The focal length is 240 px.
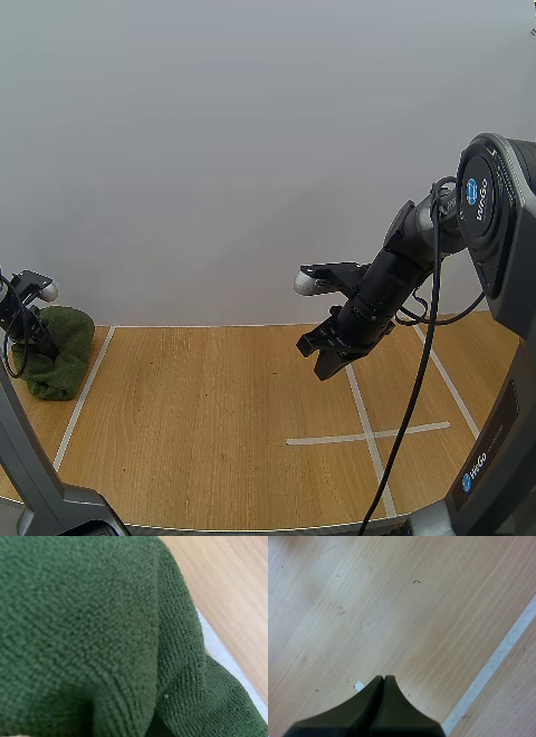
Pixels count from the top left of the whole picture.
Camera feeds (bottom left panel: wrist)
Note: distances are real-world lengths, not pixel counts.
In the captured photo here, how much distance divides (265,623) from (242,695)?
0.188 feet

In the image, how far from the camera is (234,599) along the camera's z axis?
0.170 m

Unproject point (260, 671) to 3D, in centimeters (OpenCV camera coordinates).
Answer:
(8.8, 2.5, 15.9)

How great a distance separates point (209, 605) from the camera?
169 millimetres

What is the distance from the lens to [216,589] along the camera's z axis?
0.171 m

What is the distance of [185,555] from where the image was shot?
17.6 centimetres

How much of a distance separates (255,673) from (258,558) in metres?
0.087

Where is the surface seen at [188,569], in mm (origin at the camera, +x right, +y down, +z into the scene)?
(40, -49, 174)

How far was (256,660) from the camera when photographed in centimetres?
16.1

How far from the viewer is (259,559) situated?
0.579 feet

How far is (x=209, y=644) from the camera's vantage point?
163 millimetres

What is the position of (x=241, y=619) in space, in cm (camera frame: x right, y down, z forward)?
(7.6, -1.2, 16.7)

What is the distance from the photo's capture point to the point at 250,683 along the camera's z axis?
15.8 centimetres

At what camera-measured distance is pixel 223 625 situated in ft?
0.543
